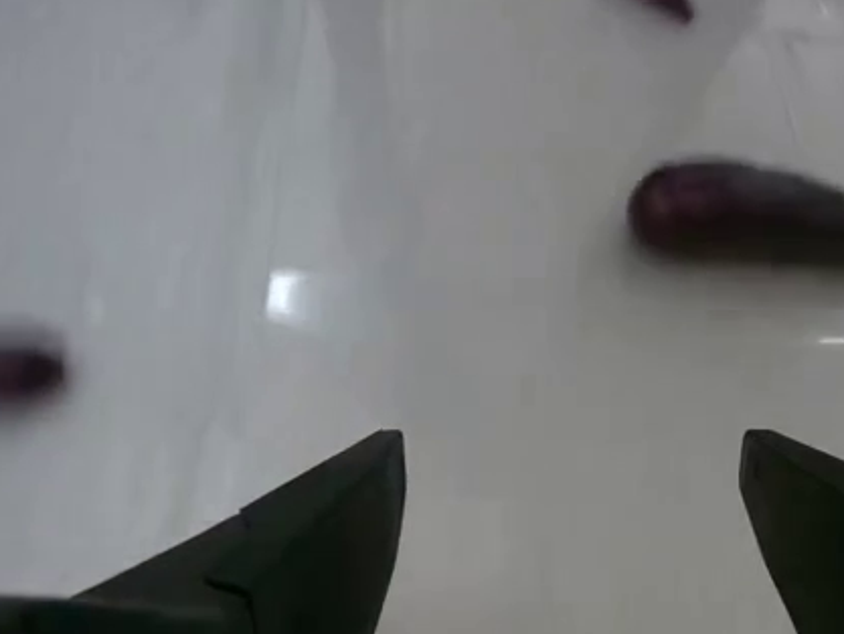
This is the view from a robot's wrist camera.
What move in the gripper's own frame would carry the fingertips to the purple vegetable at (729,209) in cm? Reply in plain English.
Along the gripper's own axes, the purple vegetable at (729,209) is offset from the fingertips by 7.3 centimeters right, 2.2 centimeters up and 16.6 centimeters forward.
